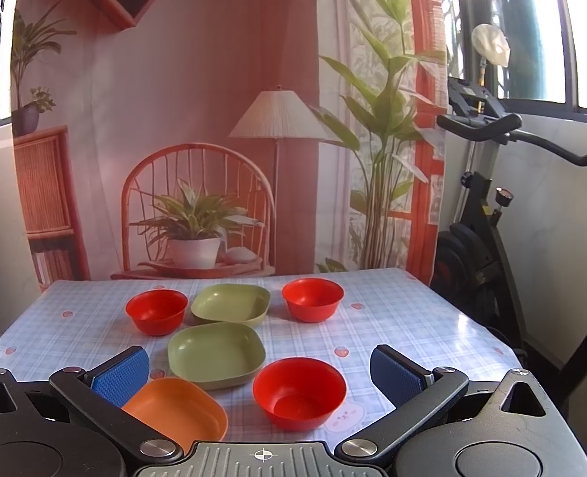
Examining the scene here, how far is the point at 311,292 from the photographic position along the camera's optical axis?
68.4 centimetres

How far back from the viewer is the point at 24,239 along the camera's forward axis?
1130 mm

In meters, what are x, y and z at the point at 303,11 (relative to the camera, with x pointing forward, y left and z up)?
(0.726, -0.040, 0.574)

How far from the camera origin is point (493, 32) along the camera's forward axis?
105.0cm

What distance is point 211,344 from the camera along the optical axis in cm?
53.3

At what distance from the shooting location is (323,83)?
31.40 inches

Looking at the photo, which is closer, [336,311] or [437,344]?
[437,344]

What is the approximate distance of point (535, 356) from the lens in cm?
64.7

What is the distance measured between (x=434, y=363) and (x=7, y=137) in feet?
5.262

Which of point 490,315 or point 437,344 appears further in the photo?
point 490,315

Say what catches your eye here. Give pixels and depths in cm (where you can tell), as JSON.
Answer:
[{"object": "orange square plate", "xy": [179, 411], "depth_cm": 38.8}, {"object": "checked tablecloth", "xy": [390, 314], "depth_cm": 65.4}, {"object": "exercise bike", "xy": [500, 232]}]

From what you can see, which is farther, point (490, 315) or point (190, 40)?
point (490, 315)

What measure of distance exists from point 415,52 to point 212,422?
96.3 centimetres

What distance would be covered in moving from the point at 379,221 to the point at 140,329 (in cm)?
67.9

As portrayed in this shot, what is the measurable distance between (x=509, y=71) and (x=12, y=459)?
1681mm

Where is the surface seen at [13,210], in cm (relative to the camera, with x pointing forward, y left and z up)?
(108.3, 116.3, 14.9)

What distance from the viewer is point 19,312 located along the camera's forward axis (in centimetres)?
122.3

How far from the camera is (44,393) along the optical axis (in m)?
0.067
